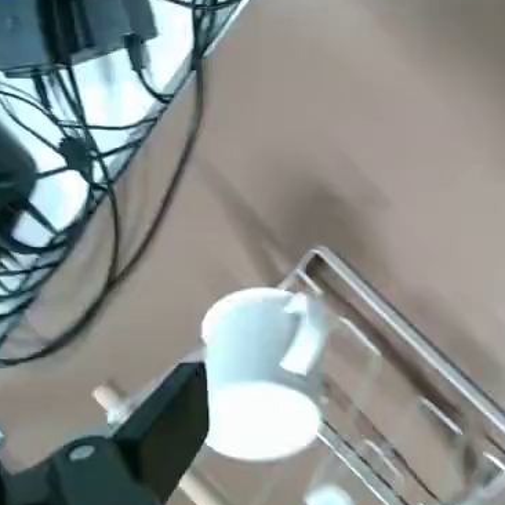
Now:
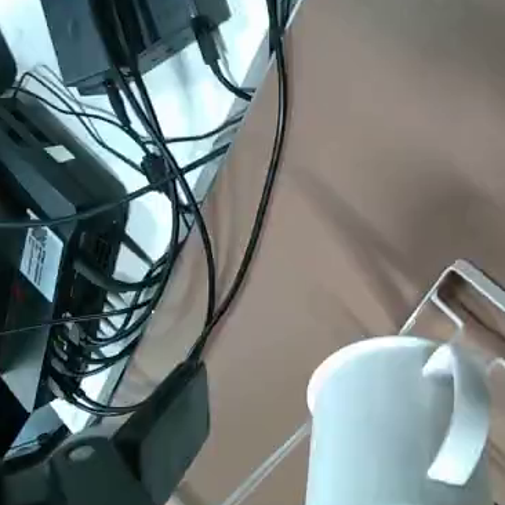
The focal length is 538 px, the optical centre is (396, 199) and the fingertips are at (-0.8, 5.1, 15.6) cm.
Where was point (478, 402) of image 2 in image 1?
[317, 327]
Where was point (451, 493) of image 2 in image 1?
[292, 374]
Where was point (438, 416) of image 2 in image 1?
[289, 334]
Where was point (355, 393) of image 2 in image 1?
[239, 320]
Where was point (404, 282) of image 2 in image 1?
[281, 260]
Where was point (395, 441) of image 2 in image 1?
[261, 346]
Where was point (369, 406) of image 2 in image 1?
[246, 326]
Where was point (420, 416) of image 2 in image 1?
[279, 334]
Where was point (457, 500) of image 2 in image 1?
[295, 378]
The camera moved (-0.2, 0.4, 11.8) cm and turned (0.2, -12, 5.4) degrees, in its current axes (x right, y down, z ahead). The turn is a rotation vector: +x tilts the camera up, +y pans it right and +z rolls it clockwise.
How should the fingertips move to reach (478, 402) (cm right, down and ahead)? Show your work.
Match in image 1: (317, 327)
Lens distortion: small
With the camera's turn undone = (317, 327) rotated by (-0.2, 12, -5.4) degrees = (443, 330)
Shift in y = 330 - 402 = -72 px
Pixels from centre = 330 - 199 = 131 px
Depth = (focal length * move down - pixels from centre * move ahead) / shift = (538 * 0.4 - 131 * 11.8) / (-72) = (215.2 - 1545.8) / (-72) = -1330.6 / (-72) = 18.5 cm
Right of the camera = (x - centre x) * depth / focal length = (478 - 396) * 18.5 / 538 = 2.8 cm
Down from the camera = (y - centre y) * depth / focal length = (402 - 199) * 18.5 / 538 = 7.0 cm
From the fingertips = (right, down, depth) - fingertips = (2.8, 7.0, 18.5) - (-0.8, 5.1, 15.6) = (3.6, 1.9, 2.9) cm
Between the fingers? no
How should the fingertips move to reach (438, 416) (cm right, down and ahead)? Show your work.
Match in image 1: (289, 334)
Lens distortion: small
With the camera's turn undone = (289, 334) rotated by (-0.2, 12, -5.4) degrees = (416, 338)
Shift in y = 338 - 416 = -78 px
Pixels from centre = 338 - 199 = 139 px
Depth = (focal length * move down - pixels from centre * move ahead) / shift = (538 * 0.4 - 139 * 11.8) / (-78) = (215.2 - 1640.2) / (-78) = -1425 / (-78) = 18.3 cm
Right of the camera = (x - centre x) * depth / focal length = (438 - 396) * 18.3 / 538 = 1.4 cm
Down from the camera = (y - centre y) * depth / focal length = (416 - 199) * 18.3 / 538 = 7.4 cm
From the fingertips = (right, down, depth) - fingertips = (1.4, 7.4, 18.3) - (-0.8, 5.1, 15.6) = (2.2, 2.3, 2.7) cm
Between the fingers? no
